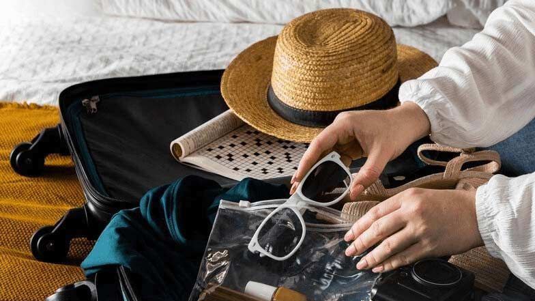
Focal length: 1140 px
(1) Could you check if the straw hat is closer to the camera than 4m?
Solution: yep
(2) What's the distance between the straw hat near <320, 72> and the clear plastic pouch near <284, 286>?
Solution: 0.48m
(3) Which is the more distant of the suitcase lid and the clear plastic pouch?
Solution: the suitcase lid
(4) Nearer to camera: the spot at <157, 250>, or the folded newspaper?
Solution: the spot at <157, 250>
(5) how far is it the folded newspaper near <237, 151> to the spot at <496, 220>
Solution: 0.59m
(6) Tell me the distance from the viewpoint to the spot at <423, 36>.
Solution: 2.18m
